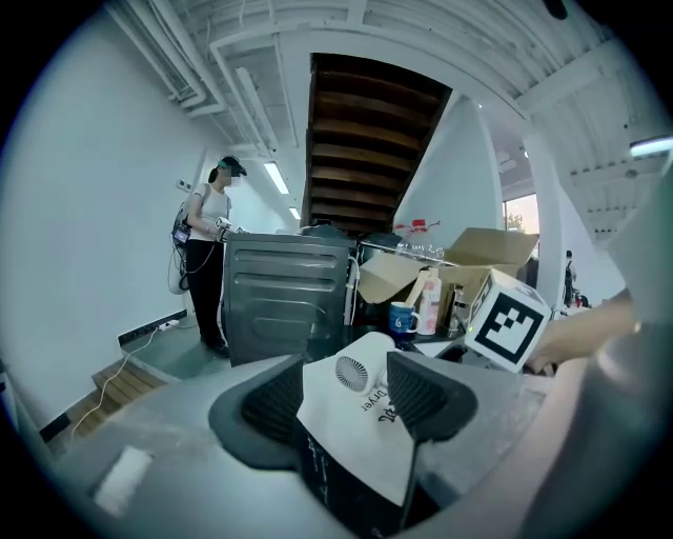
**What's the camera's distance to the spot at pixel <261, 136>?**
Depth: 152.7 cm.

**Which object lies further away from the lens, the spot at pixel <455, 246> or the spot at pixel <208, 167>?**
Looks like the spot at pixel <208, 167>.

**The spot at pixel <284, 348> and the spot at pixel <278, 195>: which is further from the camera?**
The spot at pixel <278, 195> is further away.

**Which lies at a shorter distance from the camera: the spot at pixel <206, 351> or the spot at pixel <455, 227>?**
The spot at pixel <206, 351>, it seems.

**Report the point-to-point distance between the spot at pixel <278, 195> and the spot at pixel <261, 136>.**
207.8 cm

